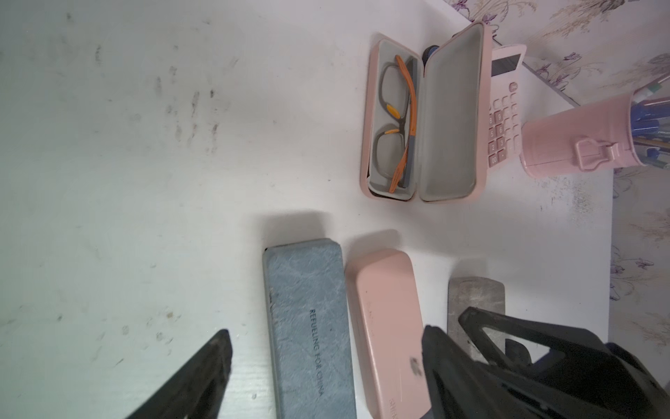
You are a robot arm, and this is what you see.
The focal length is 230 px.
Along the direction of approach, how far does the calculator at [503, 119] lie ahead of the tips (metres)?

0.287 metres

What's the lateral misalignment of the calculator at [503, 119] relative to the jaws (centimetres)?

24.4 centimetres right

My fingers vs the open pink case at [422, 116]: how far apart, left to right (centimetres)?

10.4 centimetres right

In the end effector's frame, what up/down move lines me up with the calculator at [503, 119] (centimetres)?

4.1 centimetres up

